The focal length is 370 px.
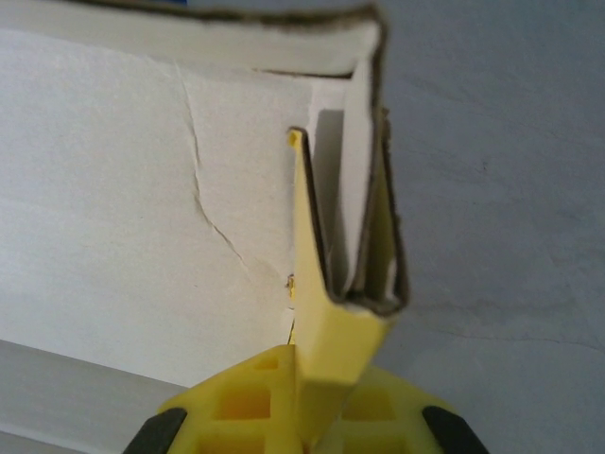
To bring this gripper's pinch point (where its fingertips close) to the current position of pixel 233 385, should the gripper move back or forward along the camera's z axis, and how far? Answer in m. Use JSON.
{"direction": "back", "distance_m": 0.021}

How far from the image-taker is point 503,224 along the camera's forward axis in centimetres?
20.4

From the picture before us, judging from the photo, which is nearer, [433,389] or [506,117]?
[433,389]

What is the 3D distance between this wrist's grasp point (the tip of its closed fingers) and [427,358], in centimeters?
9.6

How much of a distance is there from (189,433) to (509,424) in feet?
0.51

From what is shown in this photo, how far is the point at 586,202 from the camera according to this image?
0.22m

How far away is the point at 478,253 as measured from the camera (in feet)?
0.64

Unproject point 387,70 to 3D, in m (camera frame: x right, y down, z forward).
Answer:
(0.060, -0.107, 0.250)

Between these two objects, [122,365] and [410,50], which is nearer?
[122,365]

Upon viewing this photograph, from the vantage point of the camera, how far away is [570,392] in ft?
0.55

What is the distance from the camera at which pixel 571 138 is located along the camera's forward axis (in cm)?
24.0

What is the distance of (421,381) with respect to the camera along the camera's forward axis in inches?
6.36

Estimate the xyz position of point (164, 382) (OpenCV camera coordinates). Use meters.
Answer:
(-0.055, 0.063, 0.150)

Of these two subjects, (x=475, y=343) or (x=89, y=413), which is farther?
(x=475, y=343)

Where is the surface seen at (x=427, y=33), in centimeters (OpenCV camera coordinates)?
(9.6, -14.5, 27.4)

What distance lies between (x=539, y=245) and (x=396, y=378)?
17.1 cm

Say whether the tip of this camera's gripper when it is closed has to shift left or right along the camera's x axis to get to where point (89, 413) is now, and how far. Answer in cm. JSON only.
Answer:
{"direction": "left", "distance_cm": 8.3}

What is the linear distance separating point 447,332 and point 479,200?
81 mm

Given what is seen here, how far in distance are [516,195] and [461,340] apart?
97 mm

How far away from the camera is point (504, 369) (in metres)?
0.17

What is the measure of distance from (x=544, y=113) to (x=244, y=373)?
26.9cm

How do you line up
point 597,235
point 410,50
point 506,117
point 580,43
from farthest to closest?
point 580,43 → point 410,50 → point 506,117 → point 597,235

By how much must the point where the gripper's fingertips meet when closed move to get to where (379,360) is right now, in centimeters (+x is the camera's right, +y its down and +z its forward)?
(3.4, 2.3, 7.1)

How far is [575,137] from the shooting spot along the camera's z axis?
0.24 m

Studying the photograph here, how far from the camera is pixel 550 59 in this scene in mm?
276

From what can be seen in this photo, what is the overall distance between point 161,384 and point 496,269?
0.17 metres

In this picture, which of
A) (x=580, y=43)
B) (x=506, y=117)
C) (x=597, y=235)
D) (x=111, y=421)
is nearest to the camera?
(x=111, y=421)
